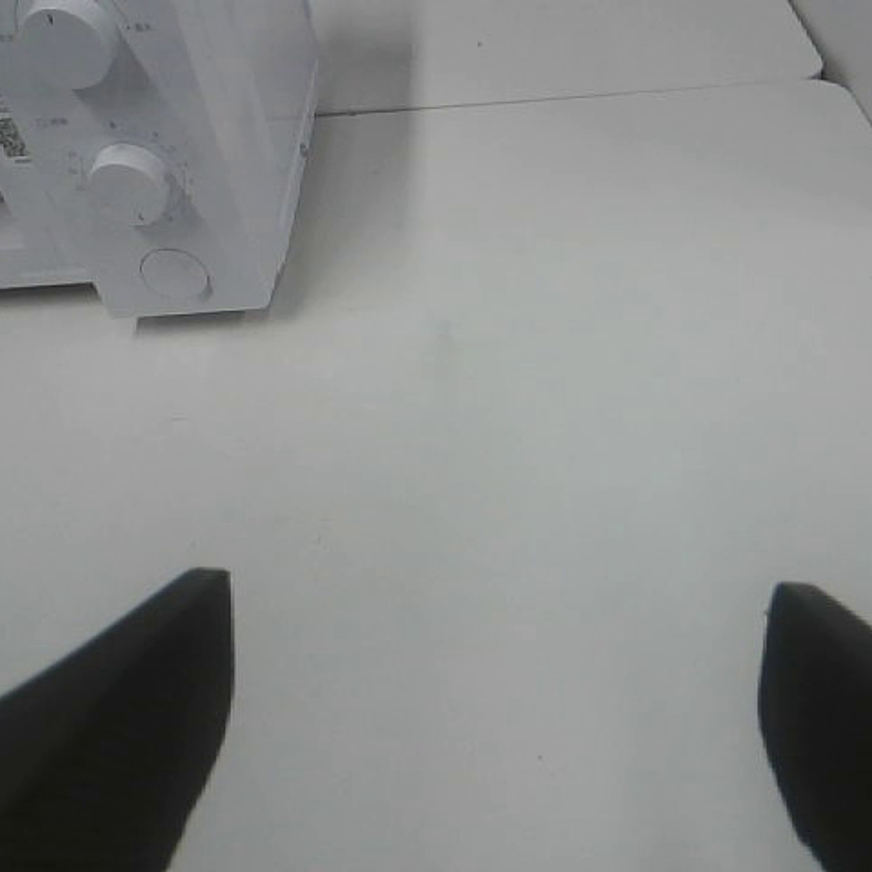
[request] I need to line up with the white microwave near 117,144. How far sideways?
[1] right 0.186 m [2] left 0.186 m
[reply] 2
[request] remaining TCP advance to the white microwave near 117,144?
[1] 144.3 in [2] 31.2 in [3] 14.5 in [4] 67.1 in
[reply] 3
